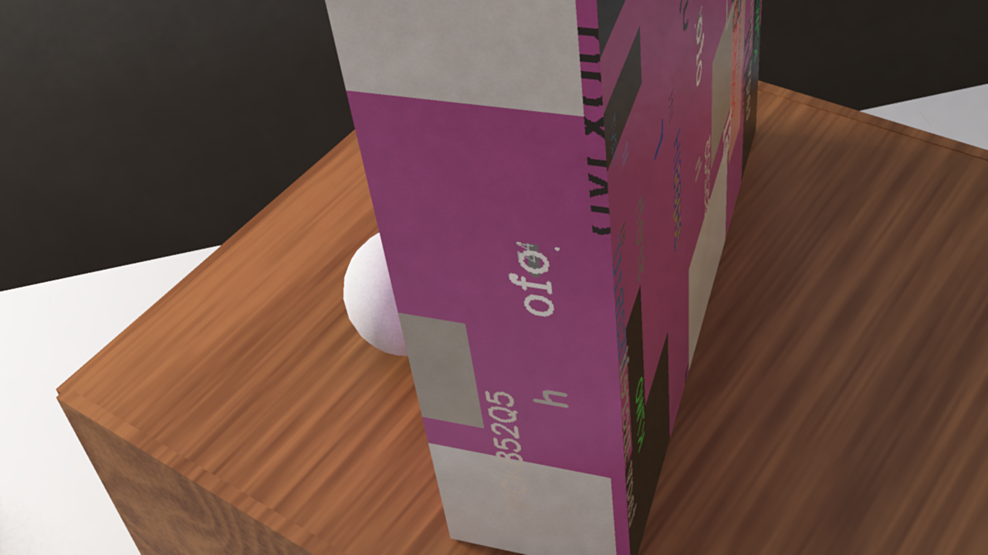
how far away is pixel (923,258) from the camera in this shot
About 17.1 inches.
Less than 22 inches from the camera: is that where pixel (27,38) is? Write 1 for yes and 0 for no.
0
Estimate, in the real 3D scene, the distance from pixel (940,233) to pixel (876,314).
About 1.8 inches.
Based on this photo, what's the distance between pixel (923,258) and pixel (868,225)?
About 0.9 inches.
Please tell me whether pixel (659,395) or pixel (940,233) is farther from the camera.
Pixel (940,233).
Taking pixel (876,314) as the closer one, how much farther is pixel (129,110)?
About 25.9 inches.
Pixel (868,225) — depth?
About 17.7 inches.
